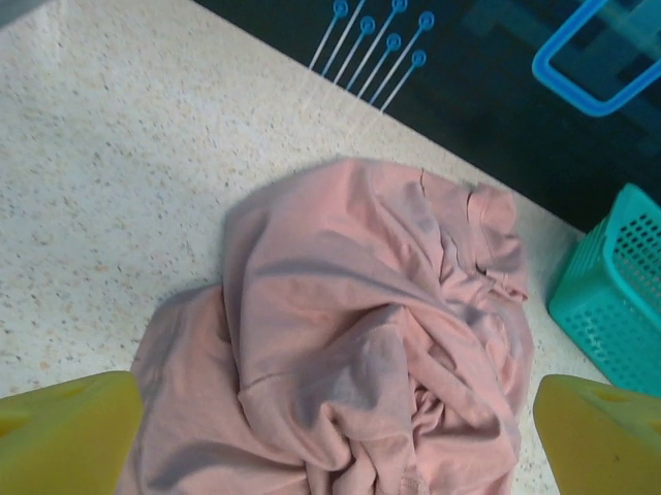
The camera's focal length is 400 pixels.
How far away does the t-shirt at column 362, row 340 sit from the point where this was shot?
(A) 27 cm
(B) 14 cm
(A) 27 cm
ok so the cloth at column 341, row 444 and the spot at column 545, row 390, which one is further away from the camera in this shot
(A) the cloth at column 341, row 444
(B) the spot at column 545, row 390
(A) the cloth at column 341, row 444
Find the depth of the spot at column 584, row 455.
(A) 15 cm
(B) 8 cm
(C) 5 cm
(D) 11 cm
(B) 8 cm
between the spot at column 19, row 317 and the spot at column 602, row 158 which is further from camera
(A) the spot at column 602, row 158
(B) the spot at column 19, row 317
(A) the spot at column 602, row 158
